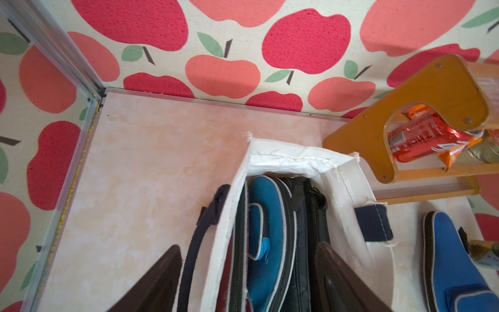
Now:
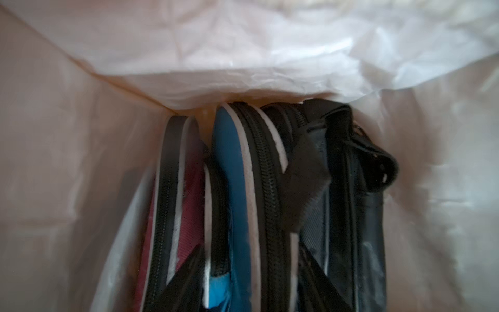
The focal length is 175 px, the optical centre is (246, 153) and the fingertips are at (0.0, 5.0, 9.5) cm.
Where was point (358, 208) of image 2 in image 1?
[316, 214]
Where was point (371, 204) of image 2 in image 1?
[320, 214]
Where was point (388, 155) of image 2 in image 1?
[323, 195]
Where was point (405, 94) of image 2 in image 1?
[323, 174]
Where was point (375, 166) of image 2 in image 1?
[320, 199]
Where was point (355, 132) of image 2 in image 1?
[312, 187]
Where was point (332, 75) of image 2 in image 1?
[304, 168]
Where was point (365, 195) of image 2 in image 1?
[318, 210]
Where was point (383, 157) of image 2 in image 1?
[324, 196]
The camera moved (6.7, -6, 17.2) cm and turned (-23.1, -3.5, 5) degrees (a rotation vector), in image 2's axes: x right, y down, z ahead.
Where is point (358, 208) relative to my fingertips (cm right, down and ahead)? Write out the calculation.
Match in image 1: (316, 214)
Lens distortion: small, but non-square pixels can throw off triangulation
Depth by eye ≈ 9.0 cm
Right of the camera = (x - centre x) * depth / focal length = (358 - 246) * 9.0 / 175 = 5.8 cm
Down from the camera = (y - centre y) * depth / focal length = (208 - 153) * 9.0 / 175 = 2.8 cm
Offset = (right, down, depth) - fingertips = (5.8, 2.8, 9.0) - (0.0, 5.0, 9.5) = (5.8, -2.2, -0.5) cm
Between the fingers? no
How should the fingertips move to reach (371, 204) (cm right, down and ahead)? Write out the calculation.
Match in image 1: (320, 214)
Lens distortion: small, but non-square pixels can throw off triangulation
Depth by eye ≈ 9.1 cm
Right of the camera = (x - centre x) * depth / focal length = (371 - 246) * 9.1 / 175 = 6.5 cm
Down from the camera = (y - centre y) * depth / focal length = (204 - 153) * 9.1 / 175 = 2.7 cm
Offset = (right, down, depth) - fingertips = (6.5, 2.7, 9.1) - (0.0, 5.0, 9.5) = (6.5, -2.3, -0.4) cm
Between the fingers? no
